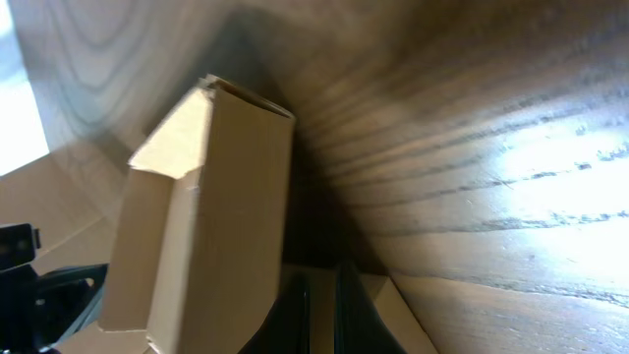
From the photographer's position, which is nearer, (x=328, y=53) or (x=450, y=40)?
(x=450, y=40)

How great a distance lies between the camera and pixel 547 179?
0.298 ft

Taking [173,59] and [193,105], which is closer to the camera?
[193,105]

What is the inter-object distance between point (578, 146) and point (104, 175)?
0.604 meters

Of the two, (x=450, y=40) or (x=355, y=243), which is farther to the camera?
(x=355, y=243)

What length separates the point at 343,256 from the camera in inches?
7.44

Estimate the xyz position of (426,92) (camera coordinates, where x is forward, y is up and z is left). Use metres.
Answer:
(0.099, 0.026, -0.036)

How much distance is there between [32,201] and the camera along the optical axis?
0.830 meters

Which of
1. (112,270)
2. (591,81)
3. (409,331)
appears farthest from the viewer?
(112,270)

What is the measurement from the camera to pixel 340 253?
0.618ft

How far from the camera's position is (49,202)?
0.849 m

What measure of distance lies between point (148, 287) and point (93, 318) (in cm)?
9.9

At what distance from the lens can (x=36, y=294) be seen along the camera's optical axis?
0.298 m

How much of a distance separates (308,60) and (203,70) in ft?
0.242

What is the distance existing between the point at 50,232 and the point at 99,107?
73.8 centimetres

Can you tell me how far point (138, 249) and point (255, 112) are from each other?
206 mm

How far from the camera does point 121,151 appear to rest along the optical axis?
372 mm

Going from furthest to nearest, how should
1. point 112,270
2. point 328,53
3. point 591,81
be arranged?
1. point 112,270
2. point 328,53
3. point 591,81

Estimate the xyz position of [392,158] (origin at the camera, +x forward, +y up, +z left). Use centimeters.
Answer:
(12.3, 0.6, -3.1)

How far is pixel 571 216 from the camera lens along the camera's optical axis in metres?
0.093

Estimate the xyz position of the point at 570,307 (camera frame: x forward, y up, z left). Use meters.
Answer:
(0.111, -0.046, -0.091)

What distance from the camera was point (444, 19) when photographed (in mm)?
84

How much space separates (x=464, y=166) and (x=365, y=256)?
86 millimetres
